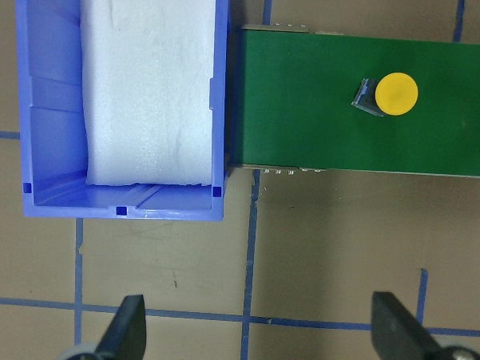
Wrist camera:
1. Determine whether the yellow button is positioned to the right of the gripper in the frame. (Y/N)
Y
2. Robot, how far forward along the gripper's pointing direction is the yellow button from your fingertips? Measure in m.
0.241
